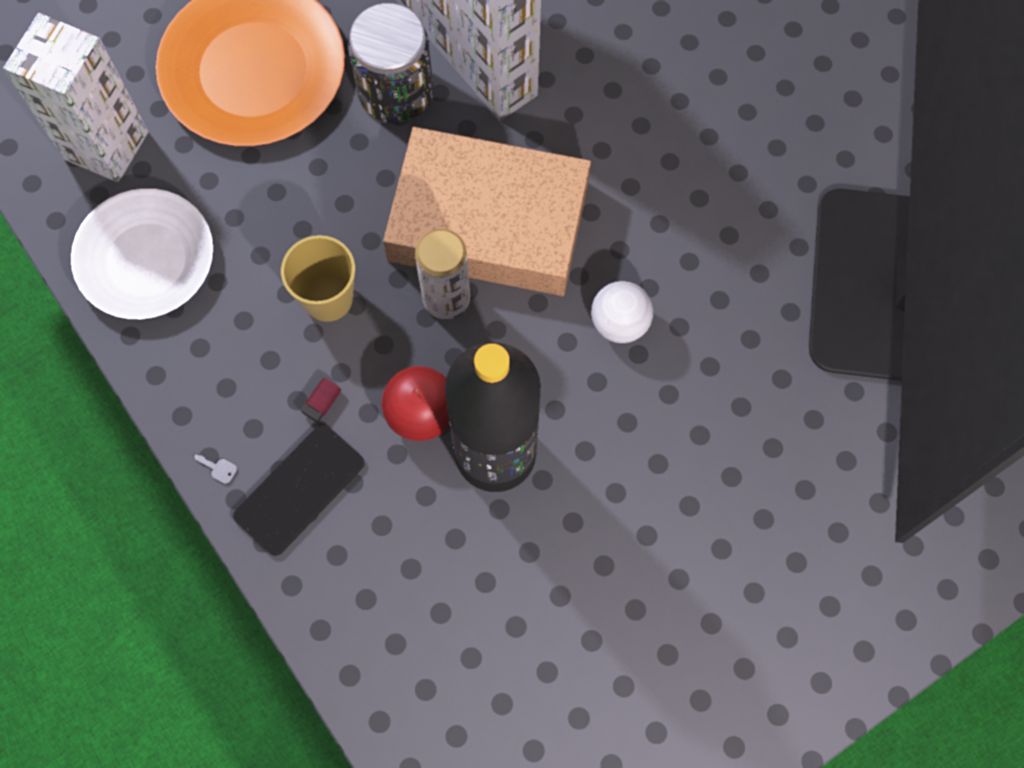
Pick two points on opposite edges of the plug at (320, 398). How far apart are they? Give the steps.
Real size ≈ 4.5 cm
Edge pixels: (308, 417), (332, 383)
Size in pixels = √((332 − 308)² + (417 − 383)²) = 42 px
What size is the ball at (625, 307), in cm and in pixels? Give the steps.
Real size ≈ 6.5 cm
Edge pixels: (600, 333), (643, 290)
Size in pixels = √((643 − 600)² + (333 − 290)²) = 61 px
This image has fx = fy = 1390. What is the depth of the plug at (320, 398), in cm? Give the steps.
Depth = focal length × real size ÷ size in pixels = 1390 × 4.5 ÷ 42 = 148.9 cm
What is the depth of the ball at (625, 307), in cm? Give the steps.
Depth = focal length × real size ÷ size in pixels = 1390 × 6.5 ÷ 61 = 148.1 cm
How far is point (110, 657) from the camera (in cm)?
206.5
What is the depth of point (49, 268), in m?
1.564
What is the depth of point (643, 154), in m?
1.608
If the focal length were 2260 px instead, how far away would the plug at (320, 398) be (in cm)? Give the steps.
Depth = focal length × real size ÷ size in pixels = 2260 × 4.5 ÷ 42 = 242.1 cm
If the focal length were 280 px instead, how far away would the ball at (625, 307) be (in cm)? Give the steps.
Depth = focal length × real size ÷ size in pixels = 280 × 6.5 ÷ 61 = 29.8 cm
